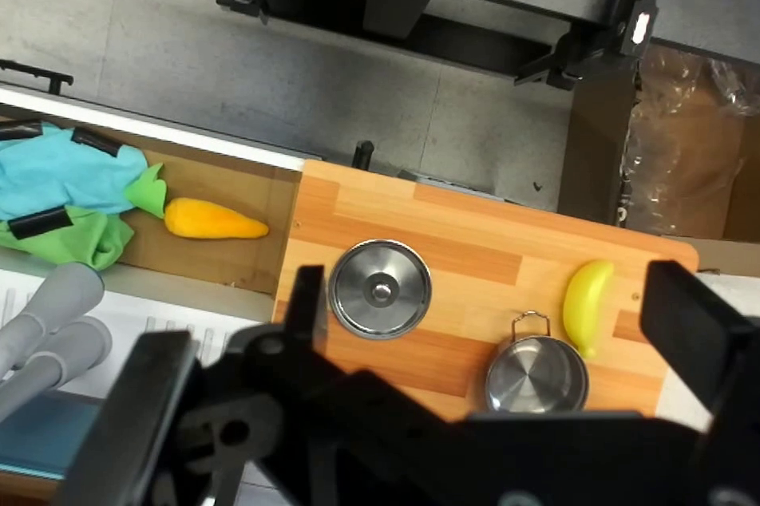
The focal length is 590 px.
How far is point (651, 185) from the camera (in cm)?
117.1
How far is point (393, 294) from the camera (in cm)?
56.2
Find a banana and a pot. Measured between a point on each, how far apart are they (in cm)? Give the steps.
Banana: pixel (586, 306), depth ≈ 57.9 cm
Pot: pixel (538, 373), depth ≈ 60.6 cm
Offset across the image ≈ 8.5 cm
Depth offset = 60.6 − 57.9 = 2.7 cm
Distance = √(offset across the image² + depth offset²) = √(8.5² + 2.7²) = 8.9 cm
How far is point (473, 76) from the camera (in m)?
1.16
